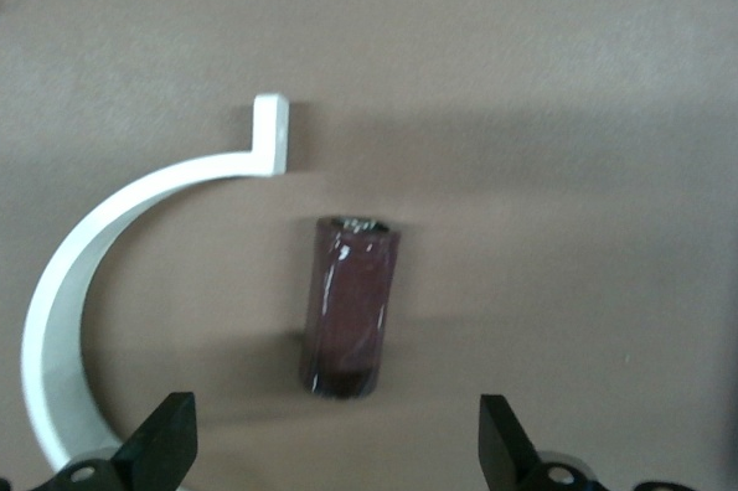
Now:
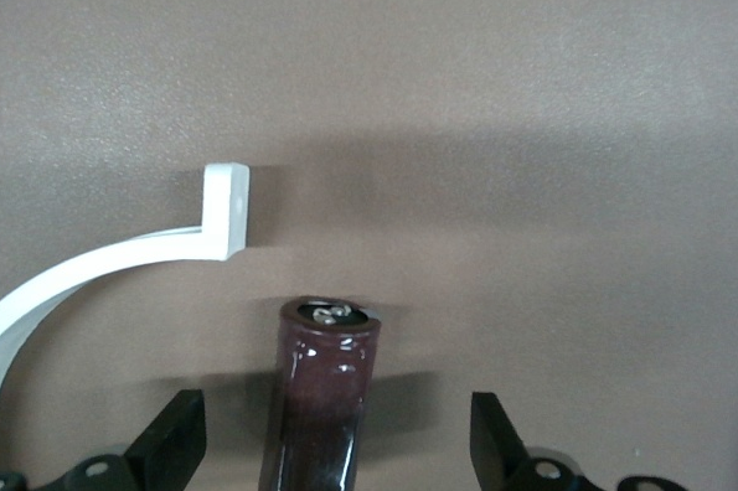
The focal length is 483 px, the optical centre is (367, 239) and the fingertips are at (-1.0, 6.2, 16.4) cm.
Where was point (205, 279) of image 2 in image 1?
[252, 200]
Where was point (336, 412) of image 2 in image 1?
[363, 306]
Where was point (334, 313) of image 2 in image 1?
[361, 225]
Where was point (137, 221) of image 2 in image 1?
[195, 149]
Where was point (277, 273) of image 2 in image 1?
[312, 196]
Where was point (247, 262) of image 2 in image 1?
[287, 185]
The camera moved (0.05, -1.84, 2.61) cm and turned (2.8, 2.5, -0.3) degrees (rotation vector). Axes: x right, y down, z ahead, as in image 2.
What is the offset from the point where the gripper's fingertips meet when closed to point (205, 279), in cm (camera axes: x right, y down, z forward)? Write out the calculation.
In image 1: (252, 200)
Lens distortion: small
Corrected for the turn = (252, 200) rotated by (-2.8, -2.5, 0.3) degrees = (230, 223)
Parallax in y = 223 - 279 = -56 px
Pixels from centre = 223 - 239 = -16 px
Depth = (focal length · move down - pixels from centre · move ahead) / parallax = (483 · (-1.84) - (-16) · 2.61) / (-56) = (-888.72 - (-41.76)) / (-56) = -846.96 / (-56) = 15.1 cm
Right of the camera = (x - centre x) · depth / focal length = (205 - 367) · 15.1 / 483 = -5.1 cm
Down from the camera = (y - centre y) · depth / focal length = (279 - 239) · 15.1 / 483 = 1.3 cm
Offset = (right, down, depth) - fingertips = (-5.1, 1.3, 15.1) - (-1.0, 6.2, 16.4) = (-4.1, -4.9, -1.3) cm
Between the fingers? no
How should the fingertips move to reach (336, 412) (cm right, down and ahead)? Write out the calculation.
In image 1: (363, 306)
Lens distortion: small
Corrected for the turn = (363, 306) rotated by (-2.8, -2.5, 0.3) degrees = (341, 330)
Parallax in y = 330 - 412 = -82 px
Pixels from centre = 330 - 239 = 91 px
Depth = (focal length · move down - pixels from centre · move ahead) / parallax = (483 · (-1.84) - 91 · 2.61) / (-82) = (-888.72 - 237.51) / (-82) = -1126.23 / (-82) = 13.7 cm
Right of the camera = (x - centre x) · depth / focal length = (336 - 367) · 13.7 / 483 = -0.9 cm
Down from the camera = (y - centre y) · depth / focal length = (412 - 239) · 13.7 / 483 = 4.9 cm
Offset = (right, down, depth) - fingertips = (-0.9, 4.9, 13.7) - (-1.0, 6.2, 16.4) = (0.1, -1.3, -2.7) cm
Between the fingers? maybe
